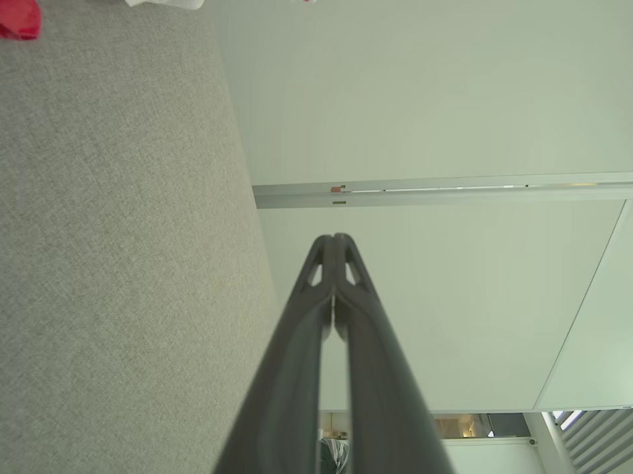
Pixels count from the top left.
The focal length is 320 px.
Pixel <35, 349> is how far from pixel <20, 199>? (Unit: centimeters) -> Approximately 7.4 centimetres
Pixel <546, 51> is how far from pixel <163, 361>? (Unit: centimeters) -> Approximately 77.4 centimetres
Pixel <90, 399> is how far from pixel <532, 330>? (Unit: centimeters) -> Approximately 112.8 centimetres
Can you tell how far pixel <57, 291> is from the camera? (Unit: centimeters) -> Approximately 16.4 centimetres
